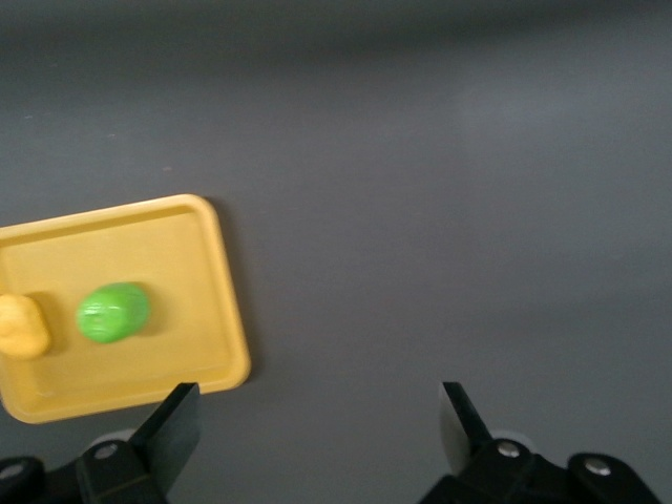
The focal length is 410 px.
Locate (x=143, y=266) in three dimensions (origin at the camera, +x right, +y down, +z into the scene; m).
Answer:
(-0.257, 0.016, 0.532)

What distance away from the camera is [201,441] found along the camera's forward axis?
1.873ft

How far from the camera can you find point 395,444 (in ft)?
1.918

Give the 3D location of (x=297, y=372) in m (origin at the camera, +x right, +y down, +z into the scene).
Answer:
(-0.057, 0.164, 0.562)

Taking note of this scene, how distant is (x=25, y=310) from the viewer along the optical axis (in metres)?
0.501

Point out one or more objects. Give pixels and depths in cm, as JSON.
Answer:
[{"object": "apple", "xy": [112, 313], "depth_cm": 47.6}, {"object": "potato", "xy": [22, 329], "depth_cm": 49.8}, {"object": "tray", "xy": [189, 315], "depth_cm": 54.3}]

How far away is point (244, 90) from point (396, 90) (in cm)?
19.1

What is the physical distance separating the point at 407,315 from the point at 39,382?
51.1 centimetres

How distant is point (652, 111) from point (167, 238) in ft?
2.157

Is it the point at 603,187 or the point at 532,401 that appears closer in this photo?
the point at 603,187

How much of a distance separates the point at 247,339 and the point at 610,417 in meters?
0.541

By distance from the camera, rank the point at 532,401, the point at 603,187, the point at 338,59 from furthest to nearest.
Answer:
the point at 532,401, the point at 603,187, the point at 338,59

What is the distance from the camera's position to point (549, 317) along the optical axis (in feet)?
1.857

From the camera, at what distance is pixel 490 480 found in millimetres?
93

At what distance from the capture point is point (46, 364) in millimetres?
545

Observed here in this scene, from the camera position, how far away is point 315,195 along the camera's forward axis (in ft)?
1.730

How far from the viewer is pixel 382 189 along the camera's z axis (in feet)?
1.738

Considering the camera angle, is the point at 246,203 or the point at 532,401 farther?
the point at 532,401
